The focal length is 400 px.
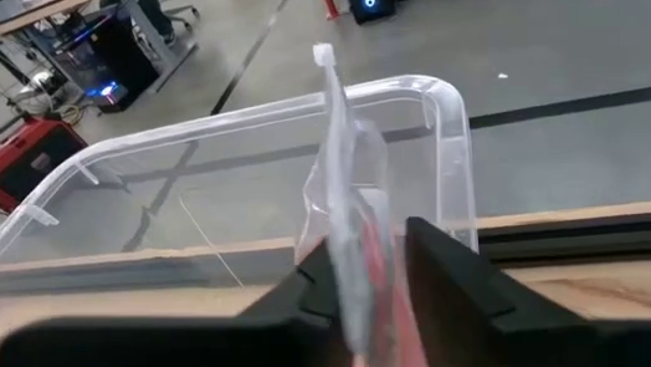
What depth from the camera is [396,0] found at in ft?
8.566

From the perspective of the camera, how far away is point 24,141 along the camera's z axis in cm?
228.1

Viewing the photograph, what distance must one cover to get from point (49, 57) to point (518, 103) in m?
3.288

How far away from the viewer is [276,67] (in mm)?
2565

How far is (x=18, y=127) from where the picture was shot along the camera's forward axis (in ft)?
8.000

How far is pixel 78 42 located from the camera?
2887mm

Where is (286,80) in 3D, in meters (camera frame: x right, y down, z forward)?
(-0.229, -0.613, 2.392)

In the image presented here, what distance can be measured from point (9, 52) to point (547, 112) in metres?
4.301

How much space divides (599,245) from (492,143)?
4.252 ft

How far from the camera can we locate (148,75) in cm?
323.9

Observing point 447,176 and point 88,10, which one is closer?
point 447,176

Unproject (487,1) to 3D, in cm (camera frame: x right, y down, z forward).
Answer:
(90.8, -101.6, 216.6)

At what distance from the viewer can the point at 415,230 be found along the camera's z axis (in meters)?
0.096

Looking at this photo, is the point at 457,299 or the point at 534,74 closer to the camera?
the point at 457,299

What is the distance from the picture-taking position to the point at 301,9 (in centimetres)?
312.4

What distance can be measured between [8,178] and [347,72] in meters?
1.868

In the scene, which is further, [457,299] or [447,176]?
[447,176]
